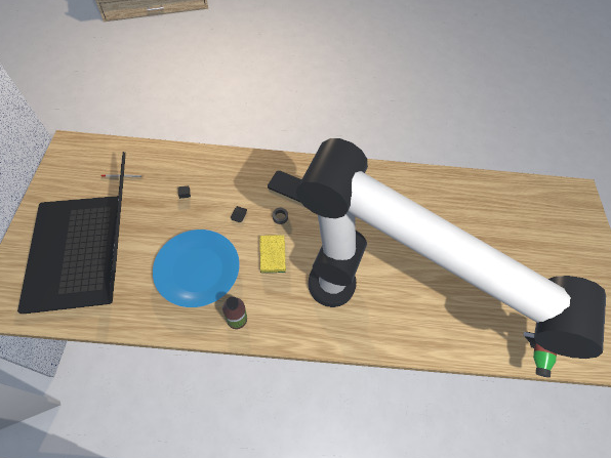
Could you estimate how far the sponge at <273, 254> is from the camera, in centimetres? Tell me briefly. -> Its depth is about 118.4 centimeters.
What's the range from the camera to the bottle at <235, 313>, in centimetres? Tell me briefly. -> Its depth is about 101.2 centimeters.
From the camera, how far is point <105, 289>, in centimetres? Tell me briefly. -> Depth: 112.0 centimeters.
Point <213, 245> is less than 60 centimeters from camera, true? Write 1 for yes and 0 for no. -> 0
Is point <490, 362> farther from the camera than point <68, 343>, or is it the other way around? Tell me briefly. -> The farther one is point <68, 343>.
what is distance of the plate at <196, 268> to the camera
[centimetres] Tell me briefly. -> I'd say 117.2 centimeters.
